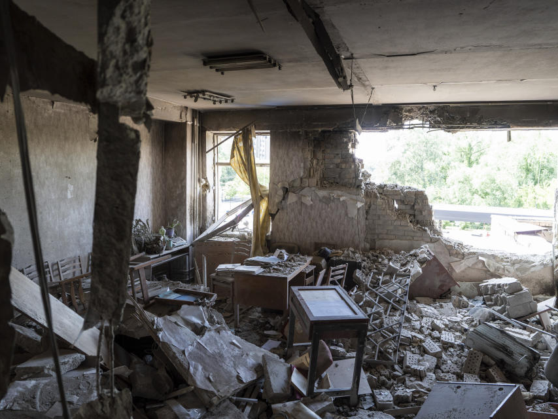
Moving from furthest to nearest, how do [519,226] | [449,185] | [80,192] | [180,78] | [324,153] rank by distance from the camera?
[449,185], [519,226], [324,153], [80,192], [180,78]

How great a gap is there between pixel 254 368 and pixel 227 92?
4.14m

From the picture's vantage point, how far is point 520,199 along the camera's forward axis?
56.9 ft

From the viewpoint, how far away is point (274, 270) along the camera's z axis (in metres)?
5.64

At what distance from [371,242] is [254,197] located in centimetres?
246

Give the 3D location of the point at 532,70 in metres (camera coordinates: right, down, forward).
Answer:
(2.89, -1.59, 4.27)

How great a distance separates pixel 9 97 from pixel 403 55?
4.74m

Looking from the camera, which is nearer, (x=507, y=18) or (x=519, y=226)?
(x=507, y=18)

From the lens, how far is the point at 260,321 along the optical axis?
592cm

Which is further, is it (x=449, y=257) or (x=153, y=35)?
(x=449, y=257)

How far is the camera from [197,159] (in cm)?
811

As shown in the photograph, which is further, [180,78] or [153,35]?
[180,78]

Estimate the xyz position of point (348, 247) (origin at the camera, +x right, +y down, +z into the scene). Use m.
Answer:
(1.34, 0.72, 7.25)

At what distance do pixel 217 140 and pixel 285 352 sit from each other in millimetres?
5325

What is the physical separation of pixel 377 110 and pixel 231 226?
354 cm

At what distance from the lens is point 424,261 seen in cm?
661

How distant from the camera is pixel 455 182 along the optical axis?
18.7 m

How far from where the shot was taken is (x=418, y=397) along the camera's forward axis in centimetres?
392

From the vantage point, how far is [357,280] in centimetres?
623

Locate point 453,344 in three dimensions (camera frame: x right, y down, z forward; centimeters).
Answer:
(231, 178, 498)

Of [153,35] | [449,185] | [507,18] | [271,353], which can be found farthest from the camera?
[449,185]

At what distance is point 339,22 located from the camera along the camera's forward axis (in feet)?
9.77

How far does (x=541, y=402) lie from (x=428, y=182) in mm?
16946
